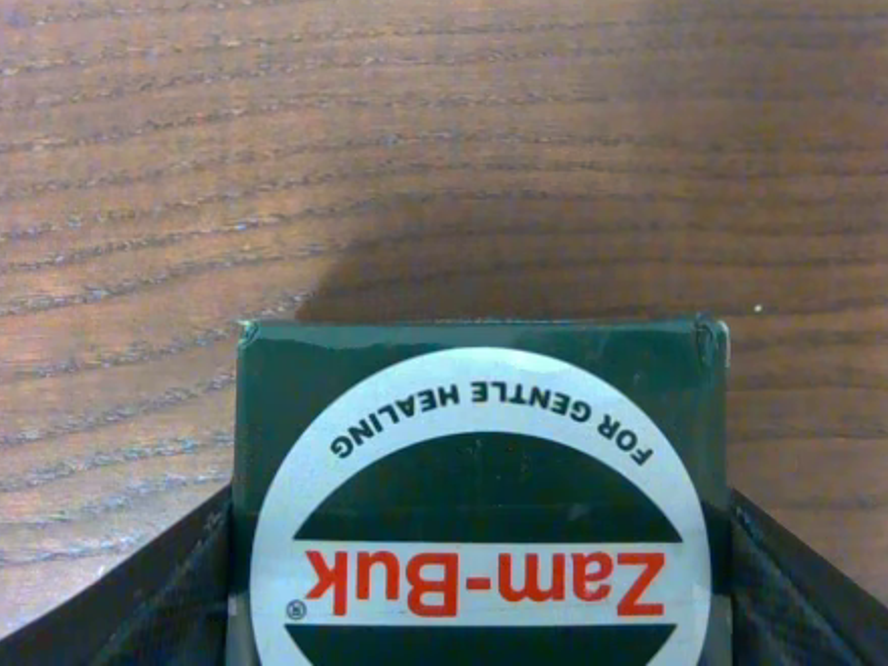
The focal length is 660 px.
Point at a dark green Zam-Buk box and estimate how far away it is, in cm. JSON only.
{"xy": [481, 495], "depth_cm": 7.8}
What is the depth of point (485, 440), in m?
0.079
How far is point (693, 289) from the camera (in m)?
0.108
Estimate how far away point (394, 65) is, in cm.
11.1
